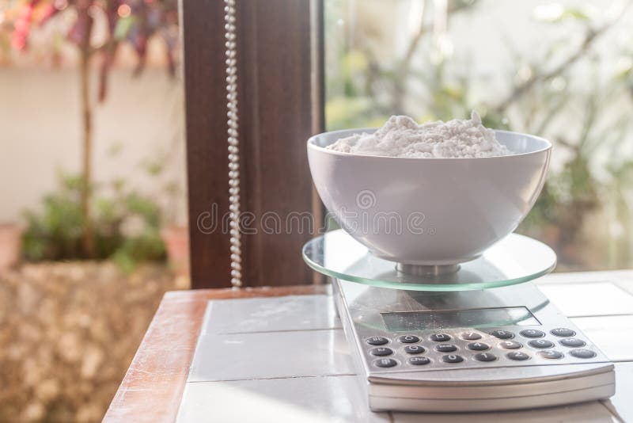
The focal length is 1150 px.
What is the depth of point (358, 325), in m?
0.720
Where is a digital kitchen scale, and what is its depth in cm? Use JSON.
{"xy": [460, 330], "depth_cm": 70.9}
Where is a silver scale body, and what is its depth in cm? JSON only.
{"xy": [468, 372], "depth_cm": 66.0}
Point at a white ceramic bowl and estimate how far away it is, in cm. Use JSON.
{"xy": [429, 198], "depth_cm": 70.9}
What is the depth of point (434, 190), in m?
0.706
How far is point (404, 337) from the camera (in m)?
0.697
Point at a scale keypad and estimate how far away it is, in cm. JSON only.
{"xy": [479, 348], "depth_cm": 68.4}
